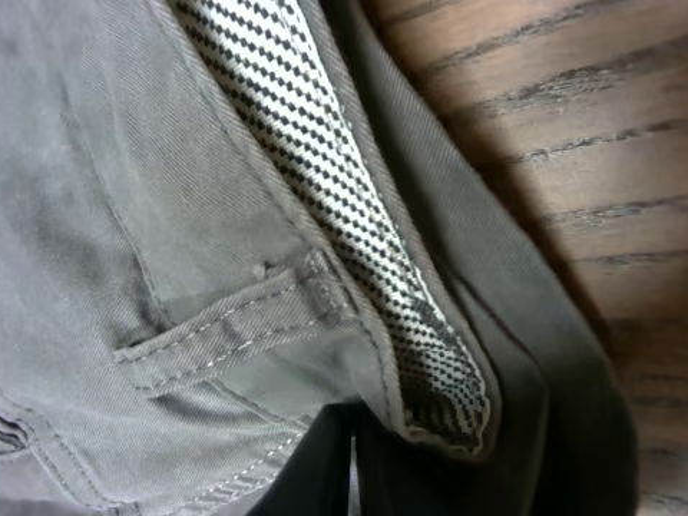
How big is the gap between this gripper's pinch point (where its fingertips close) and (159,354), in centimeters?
4.3

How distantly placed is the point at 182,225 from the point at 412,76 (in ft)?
0.161

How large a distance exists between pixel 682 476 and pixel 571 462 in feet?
0.053

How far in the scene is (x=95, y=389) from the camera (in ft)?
0.361

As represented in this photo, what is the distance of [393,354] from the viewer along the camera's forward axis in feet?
0.257

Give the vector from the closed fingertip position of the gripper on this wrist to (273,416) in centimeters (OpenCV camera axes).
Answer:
(-1.6, -0.2, 0.1)

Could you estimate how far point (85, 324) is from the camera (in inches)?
4.18

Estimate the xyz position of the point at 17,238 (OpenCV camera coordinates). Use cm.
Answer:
(-7.7, -0.5, 11.0)

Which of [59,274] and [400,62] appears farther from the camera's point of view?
[59,274]

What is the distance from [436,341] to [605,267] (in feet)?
0.093

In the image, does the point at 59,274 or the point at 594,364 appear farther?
the point at 59,274

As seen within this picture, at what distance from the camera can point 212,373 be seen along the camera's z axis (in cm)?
9.6

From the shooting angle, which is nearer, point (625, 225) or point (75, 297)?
point (625, 225)

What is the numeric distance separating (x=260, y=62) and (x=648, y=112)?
0.184 ft

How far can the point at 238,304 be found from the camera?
0.088 m

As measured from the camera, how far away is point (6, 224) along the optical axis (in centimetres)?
11.1

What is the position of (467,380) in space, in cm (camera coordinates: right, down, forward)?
(2.1, 2.0, 7.7)

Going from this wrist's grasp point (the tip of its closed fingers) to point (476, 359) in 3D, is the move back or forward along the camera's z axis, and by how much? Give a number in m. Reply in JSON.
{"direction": "back", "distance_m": 0.019}

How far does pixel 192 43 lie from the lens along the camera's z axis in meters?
0.075

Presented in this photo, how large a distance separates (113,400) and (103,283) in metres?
0.029

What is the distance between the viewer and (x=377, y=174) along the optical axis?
73 mm

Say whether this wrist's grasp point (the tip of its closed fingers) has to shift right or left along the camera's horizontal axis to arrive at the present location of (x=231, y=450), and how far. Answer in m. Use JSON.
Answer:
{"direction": "left", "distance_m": 0.027}

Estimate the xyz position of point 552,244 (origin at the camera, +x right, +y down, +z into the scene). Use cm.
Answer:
(3.3, -0.2, 7.2)

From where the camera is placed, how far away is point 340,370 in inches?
3.31

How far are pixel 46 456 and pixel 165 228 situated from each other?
0.088m
